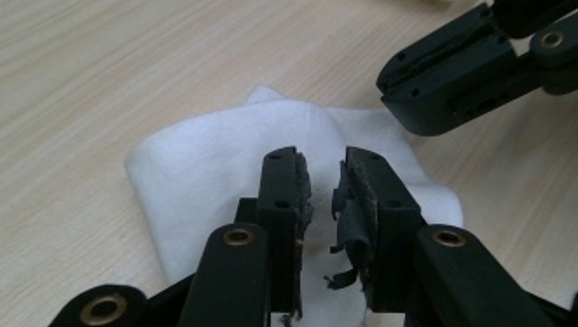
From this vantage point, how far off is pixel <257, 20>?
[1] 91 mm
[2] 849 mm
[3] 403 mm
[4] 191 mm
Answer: 4
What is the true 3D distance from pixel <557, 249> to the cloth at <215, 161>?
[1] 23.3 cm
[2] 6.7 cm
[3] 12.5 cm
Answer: 3
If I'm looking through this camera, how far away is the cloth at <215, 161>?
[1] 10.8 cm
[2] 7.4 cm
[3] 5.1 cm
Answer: 1
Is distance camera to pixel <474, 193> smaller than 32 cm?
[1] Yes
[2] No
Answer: 1
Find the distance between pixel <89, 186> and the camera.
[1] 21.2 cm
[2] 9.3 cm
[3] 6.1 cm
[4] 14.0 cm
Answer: 4
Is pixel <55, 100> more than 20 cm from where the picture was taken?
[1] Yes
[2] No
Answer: 2
